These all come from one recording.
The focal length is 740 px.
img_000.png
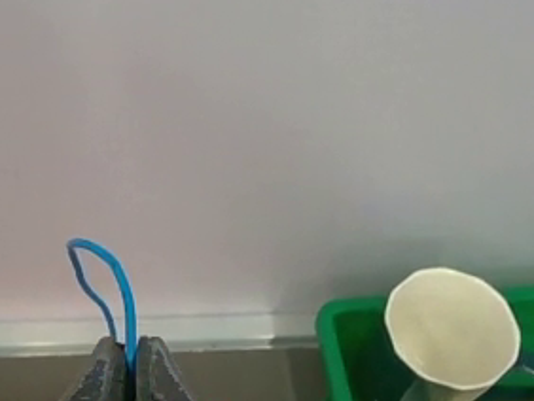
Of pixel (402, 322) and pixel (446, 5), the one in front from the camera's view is pixel (446, 5).
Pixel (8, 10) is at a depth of 34.2 cm.
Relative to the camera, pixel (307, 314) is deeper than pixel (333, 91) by 20.1 cm.
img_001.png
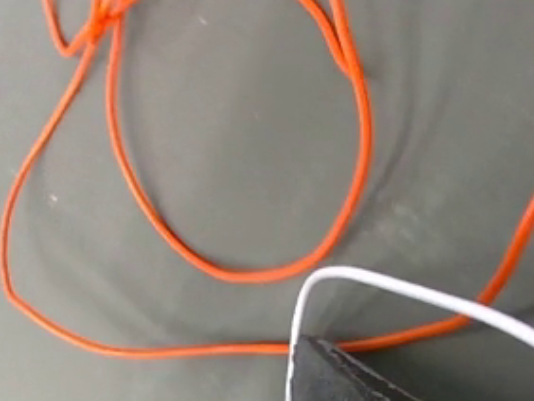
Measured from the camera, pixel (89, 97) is 20.1 cm away.
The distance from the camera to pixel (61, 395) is 20.7 cm.
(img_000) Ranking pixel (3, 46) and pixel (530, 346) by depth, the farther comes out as pixel (530, 346).
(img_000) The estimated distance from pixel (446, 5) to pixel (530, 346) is 33.2 cm.
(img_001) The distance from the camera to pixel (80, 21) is 20.4 cm.
